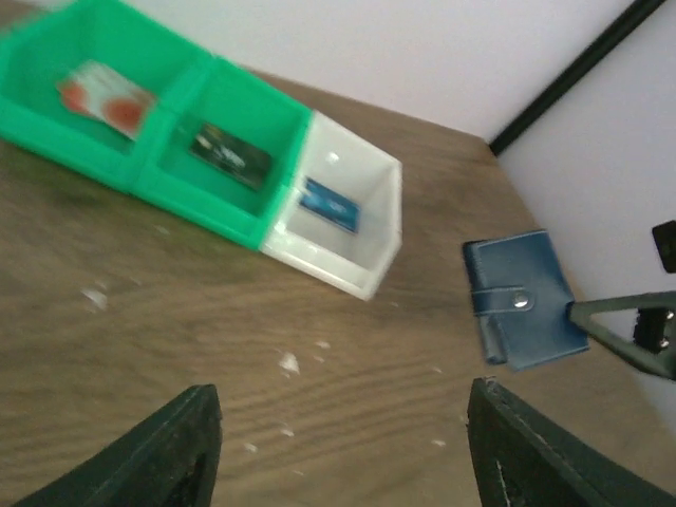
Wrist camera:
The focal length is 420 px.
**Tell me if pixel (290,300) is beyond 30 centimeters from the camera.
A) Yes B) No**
A

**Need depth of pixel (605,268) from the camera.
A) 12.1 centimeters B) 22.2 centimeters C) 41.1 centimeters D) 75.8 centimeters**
D

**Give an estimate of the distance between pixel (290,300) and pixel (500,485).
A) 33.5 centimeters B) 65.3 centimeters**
A

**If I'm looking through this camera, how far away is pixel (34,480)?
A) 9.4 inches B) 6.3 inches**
A

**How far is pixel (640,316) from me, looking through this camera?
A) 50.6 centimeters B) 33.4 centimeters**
B

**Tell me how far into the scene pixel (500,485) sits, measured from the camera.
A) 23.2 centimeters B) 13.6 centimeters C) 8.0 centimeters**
C

